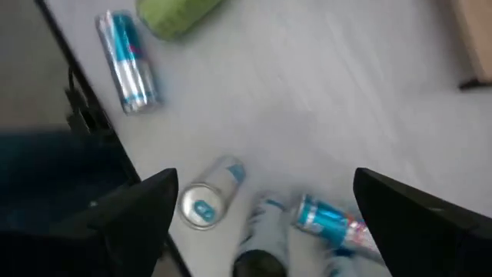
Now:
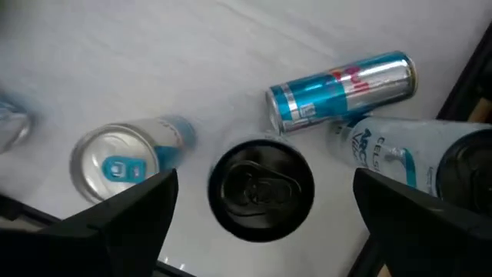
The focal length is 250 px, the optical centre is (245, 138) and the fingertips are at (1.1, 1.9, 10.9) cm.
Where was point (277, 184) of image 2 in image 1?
out of view
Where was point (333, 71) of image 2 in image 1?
[350, 215]
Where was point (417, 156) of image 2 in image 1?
out of view
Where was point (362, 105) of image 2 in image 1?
[351, 247]
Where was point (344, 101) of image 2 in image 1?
[342, 238]
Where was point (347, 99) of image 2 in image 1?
[344, 238]
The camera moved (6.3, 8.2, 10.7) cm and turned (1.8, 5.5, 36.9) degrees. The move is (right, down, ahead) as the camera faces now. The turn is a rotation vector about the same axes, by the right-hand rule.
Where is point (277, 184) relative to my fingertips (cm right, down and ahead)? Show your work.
Match in image 1: out of view, so can't triangulate
Estimated depth: about 12.8 cm
Right of the camera = (x - centre x) * depth / focal length = (277 - 245) * 12.8 / 250 = 1.6 cm
Down from the camera = (y - centre y) * depth / focal length = (184 - 138) * 12.8 / 250 = 2.4 cm
From the fingertips = (right, down, depth) - fingertips = (1.6, 2.4, 12.8) - (1.1, 1.9, 10.9) = (0.5, 0.5, 1.9) cm
Between the fingers? no
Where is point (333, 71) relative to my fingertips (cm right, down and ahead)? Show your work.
Match in image 1: (350, 215)
Lens distortion: small
With the camera's turn undone = (350, 215) rotated by (-1.8, -5.5, -36.9) degrees = (351, 151)
Disparity in y = 151 - 71 = 80 px
Pixels from centre = 151 - 138 = 13 px
Depth = (focal length * move down - pixels from centre * move ahead) / disparity = (250 * 8.2 - 13 * 10.7) / 80 = (2050 - 139.1) / 80 = 1910.9 / 80 = 23.9 cm
Right of the camera = (x - centre x) * depth / focal length = (333 - 245) * 23.9 / 250 = 8.4 cm
Down from the camera = (y - centre y) * depth / focal length = (71 - 138) * 23.9 / 250 = -6.4 cm
From the fingertips = (right, down, depth) - fingertips = (8.4, -6.4, 23.9) - (1.1, 1.9, 10.9) = (7.3, -8.3, 13.0) cm
Between the fingers? no
